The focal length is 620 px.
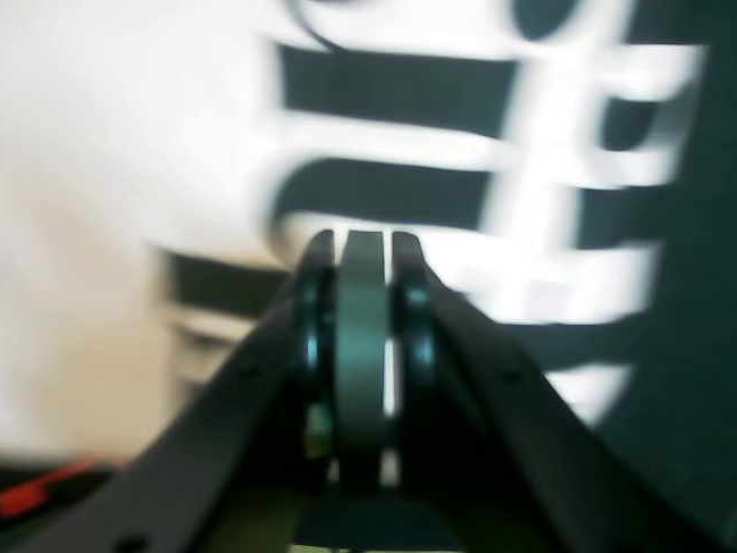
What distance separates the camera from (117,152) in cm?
18.6

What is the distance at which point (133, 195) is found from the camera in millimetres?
188

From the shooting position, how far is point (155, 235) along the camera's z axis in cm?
19.0

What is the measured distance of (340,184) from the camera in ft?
0.599

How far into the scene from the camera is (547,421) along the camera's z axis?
0.240ft

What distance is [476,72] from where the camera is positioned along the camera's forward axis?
0.173 metres

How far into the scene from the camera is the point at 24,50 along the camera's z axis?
182 millimetres

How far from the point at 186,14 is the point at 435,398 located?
0.451 feet

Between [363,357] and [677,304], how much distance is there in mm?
127

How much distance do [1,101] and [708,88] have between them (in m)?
0.197

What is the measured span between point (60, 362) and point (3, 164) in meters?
0.063

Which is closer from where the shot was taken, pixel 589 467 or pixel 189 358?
pixel 589 467

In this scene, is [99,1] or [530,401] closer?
[530,401]

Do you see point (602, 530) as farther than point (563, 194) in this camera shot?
No

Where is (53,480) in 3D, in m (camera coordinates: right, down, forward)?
(-0.108, 0.071, 0.211)

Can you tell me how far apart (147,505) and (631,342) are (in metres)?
0.159

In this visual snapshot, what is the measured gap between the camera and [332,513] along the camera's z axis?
0.680 feet

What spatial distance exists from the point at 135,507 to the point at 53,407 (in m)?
0.167

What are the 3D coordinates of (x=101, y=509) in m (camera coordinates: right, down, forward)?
(-0.027, 0.023, 0.061)

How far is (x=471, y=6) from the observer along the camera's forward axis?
17.0 cm

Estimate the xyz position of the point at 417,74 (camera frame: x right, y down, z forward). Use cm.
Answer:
(1.3, -5.5, 17.5)
